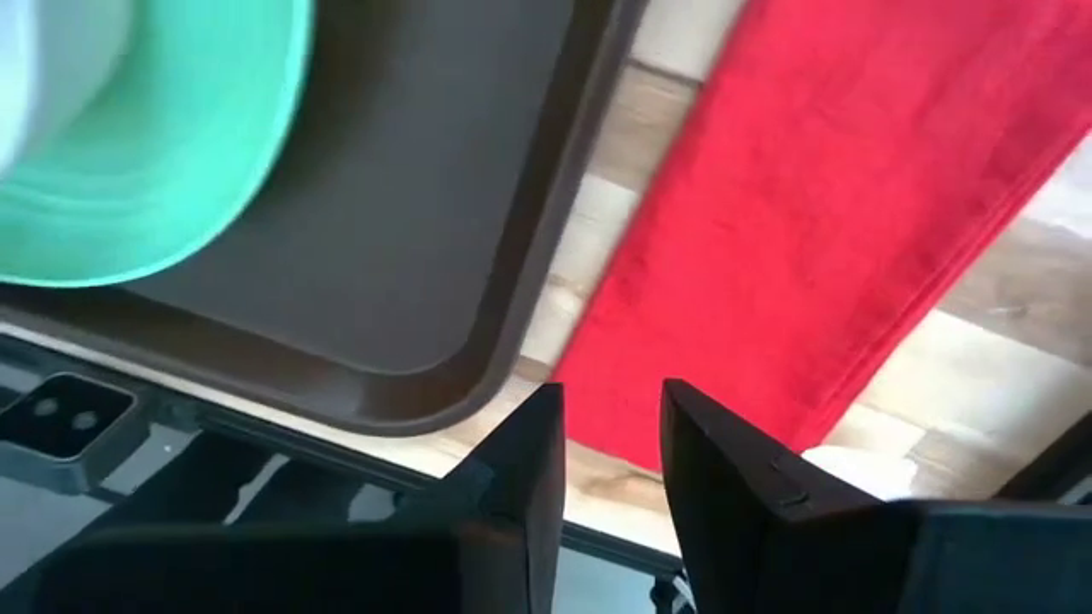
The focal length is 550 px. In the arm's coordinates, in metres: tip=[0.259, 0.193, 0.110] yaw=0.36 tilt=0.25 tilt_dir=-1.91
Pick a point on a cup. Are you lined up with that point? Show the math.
Cup: pixel (62, 34)
Going straight down, the gripper lands at: (635, 201)
Offset right in the picture ≈ -0.154 m
Offset up in the picture ≈ 0.058 m
Picture right, in the arm's axes = (cos(yaw), sin(yaw)) = (cos(0.36), sin(0.36)) = (0.936, 0.352)
Picture up, in the arm's axes = (-sin(yaw), cos(yaw)) = (-0.352, 0.936)
Move = offset right × picture right + offset up × picture up = -0.154 × (0.936, 0.352) + 0.058 × (-0.352, 0.936) = (-0.165, 0.000) m
Goal = tip + move = (0.259, 0.193) + (-0.165, 0.000) = (0.094, 0.193) m
Length of the move = √((-0.165)² + 0.000²) = 0.165 m
Lined up (within 0.02 m)? 0.165 ≥ 0.02, so no
